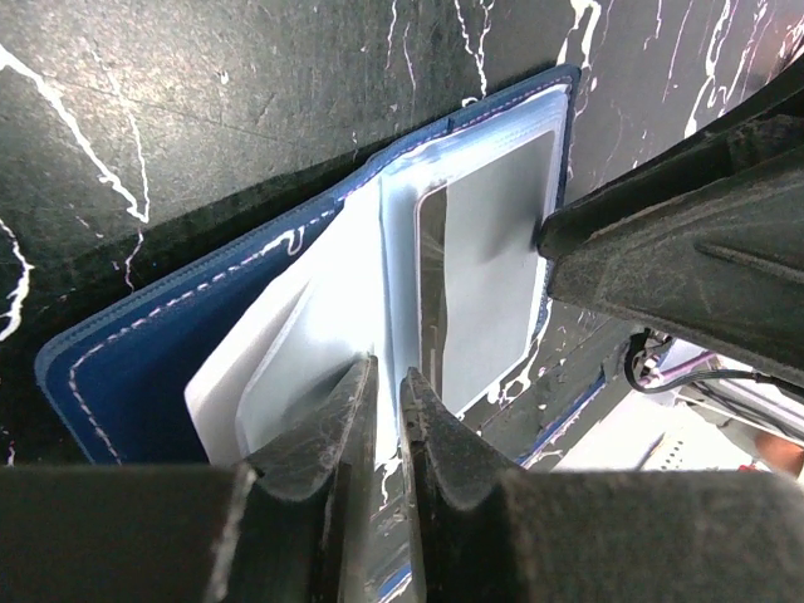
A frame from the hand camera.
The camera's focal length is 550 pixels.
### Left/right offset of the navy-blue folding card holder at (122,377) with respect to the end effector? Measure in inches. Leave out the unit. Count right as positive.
-1.8

